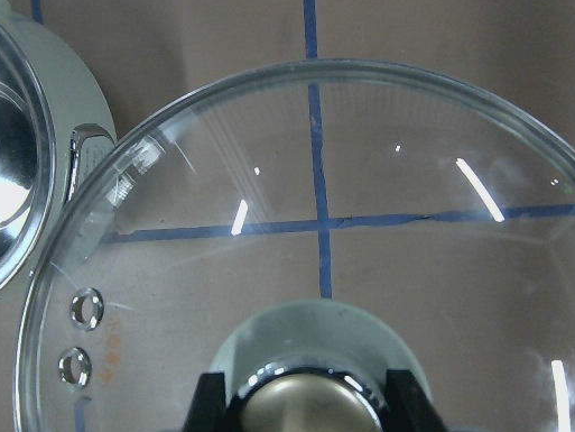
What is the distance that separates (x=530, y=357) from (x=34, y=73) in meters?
0.462

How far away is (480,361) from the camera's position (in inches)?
18.68

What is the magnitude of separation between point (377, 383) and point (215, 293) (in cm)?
32.6

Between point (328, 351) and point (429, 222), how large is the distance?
0.333m

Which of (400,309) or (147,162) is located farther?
(400,309)

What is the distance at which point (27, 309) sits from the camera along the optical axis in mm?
204

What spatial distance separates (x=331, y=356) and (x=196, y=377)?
313 mm

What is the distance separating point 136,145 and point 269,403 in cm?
12.6

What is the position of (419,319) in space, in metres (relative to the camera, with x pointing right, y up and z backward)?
(0.119, -0.093, -0.472)

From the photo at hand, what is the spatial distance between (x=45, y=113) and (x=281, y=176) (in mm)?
199

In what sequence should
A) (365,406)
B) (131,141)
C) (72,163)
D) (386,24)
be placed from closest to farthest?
(365,406)
(131,141)
(72,163)
(386,24)

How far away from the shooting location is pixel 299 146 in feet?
1.478

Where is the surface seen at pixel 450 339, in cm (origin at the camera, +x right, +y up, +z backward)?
(14.6, -11.1, -47.3)

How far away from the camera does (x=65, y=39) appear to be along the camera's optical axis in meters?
0.453

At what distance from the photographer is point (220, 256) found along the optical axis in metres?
0.463

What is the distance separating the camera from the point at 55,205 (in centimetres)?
34.2

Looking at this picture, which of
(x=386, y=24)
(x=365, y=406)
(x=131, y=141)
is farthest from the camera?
(x=386, y=24)

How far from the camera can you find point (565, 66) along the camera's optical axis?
441 mm

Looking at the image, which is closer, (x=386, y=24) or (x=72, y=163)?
(x=72, y=163)

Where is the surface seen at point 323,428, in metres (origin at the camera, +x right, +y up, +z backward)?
(0.009, -0.054, -0.134)

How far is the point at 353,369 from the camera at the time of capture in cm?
14.2

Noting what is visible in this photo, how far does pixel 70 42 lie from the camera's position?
0.453 m

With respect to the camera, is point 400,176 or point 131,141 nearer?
point 131,141
